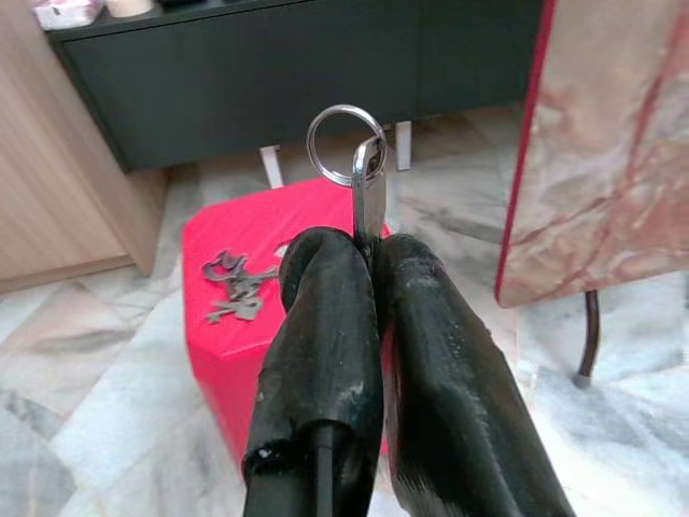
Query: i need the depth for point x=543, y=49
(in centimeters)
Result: 43.1 centimeters.
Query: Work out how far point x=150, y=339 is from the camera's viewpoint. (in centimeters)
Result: 101.0 centimeters.
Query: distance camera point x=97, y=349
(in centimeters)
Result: 100.6 centimeters.
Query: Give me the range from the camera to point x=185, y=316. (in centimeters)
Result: 48.9 centimeters.
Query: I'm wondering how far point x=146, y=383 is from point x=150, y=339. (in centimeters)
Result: 11.4 centimeters.
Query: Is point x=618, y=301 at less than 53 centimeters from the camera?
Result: No.
